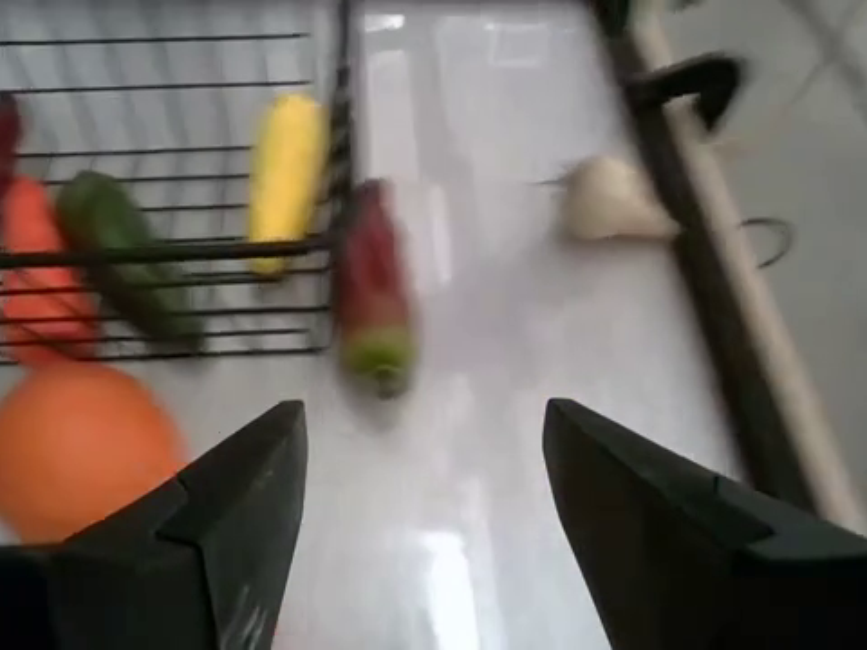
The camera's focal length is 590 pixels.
Suppose someone nudged the carrot farther from the gripper. In the camera's view, would it shift left or right?
left
To grab the carrot, should the gripper move toward the left or right side of the image?
left
